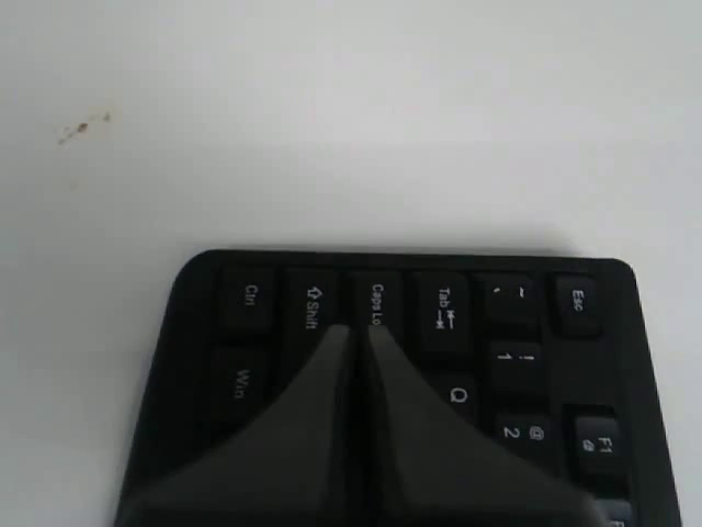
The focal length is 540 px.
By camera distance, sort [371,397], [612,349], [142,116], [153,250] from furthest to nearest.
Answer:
[142,116], [153,250], [612,349], [371,397]

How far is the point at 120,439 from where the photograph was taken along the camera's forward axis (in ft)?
0.523

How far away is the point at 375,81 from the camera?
20.9cm

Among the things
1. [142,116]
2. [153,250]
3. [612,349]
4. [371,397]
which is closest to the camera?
[371,397]

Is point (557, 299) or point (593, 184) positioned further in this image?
point (593, 184)

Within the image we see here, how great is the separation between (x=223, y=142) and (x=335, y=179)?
0.044 meters

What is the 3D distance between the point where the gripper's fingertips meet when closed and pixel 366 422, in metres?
0.024

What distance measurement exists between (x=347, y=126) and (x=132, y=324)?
3.98 inches

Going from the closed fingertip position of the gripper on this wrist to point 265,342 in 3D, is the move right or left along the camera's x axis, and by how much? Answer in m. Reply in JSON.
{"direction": "left", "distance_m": 0.026}

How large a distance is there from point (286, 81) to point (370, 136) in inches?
1.59

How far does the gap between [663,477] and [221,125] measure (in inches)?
6.92

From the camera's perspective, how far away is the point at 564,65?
21.2 cm

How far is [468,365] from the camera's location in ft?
0.491

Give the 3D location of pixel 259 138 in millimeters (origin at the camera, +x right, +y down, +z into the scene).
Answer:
(-34, -37, 199)

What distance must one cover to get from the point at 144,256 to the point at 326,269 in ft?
0.211

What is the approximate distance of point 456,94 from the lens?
207mm

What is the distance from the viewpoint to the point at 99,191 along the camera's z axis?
191mm

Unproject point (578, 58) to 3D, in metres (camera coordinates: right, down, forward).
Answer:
(0.089, -0.071, 0.213)

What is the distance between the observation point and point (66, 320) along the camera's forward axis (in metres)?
0.173

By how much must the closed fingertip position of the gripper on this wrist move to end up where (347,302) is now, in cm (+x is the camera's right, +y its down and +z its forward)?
(-0.3, -1.6, 3.8)

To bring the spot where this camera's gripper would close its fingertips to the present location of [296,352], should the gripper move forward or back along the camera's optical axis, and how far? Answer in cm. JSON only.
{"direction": "forward", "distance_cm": 3.1}

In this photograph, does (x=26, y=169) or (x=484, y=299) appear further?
(x=26, y=169)

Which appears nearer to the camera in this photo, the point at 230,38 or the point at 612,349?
the point at 612,349

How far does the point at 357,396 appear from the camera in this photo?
10.4cm

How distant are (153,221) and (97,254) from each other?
0.068ft

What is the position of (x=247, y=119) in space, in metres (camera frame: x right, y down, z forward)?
(-0.039, -0.045, 0.202)

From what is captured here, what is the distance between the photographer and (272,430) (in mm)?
72
